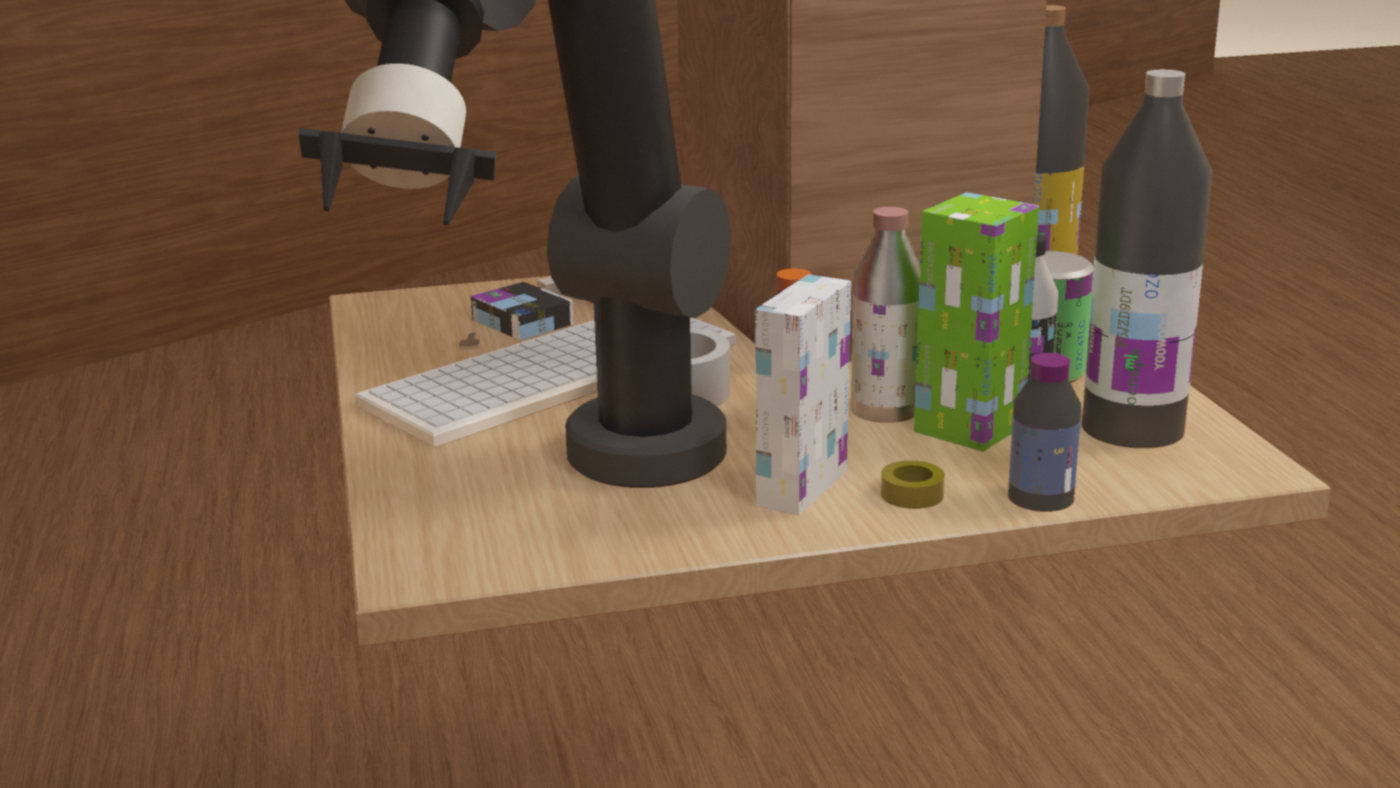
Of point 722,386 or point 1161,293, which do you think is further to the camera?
point 722,386

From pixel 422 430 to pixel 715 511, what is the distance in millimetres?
291

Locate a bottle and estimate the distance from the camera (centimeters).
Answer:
[885,323], 141.7 centimeters

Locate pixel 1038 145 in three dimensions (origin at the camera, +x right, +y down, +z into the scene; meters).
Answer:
(0.336, -0.247, 1.624)

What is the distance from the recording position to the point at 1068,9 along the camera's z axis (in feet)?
18.376

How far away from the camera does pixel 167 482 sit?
3057mm

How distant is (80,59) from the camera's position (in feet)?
11.252

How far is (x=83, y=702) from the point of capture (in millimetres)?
2372

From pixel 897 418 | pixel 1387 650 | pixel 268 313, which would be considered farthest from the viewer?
pixel 268 313

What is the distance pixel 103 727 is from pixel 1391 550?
2.052 m

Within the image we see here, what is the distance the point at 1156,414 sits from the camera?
138.2cm

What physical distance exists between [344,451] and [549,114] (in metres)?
2.963

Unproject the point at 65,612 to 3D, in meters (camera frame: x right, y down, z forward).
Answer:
(-1.014, 0.349, 2.614)

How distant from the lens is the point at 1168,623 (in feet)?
8.288

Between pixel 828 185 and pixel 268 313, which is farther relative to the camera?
pixel 268 313

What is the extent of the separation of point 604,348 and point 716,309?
16.29 inches

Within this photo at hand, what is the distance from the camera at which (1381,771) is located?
7.109 feet

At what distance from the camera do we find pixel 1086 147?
17.329ft
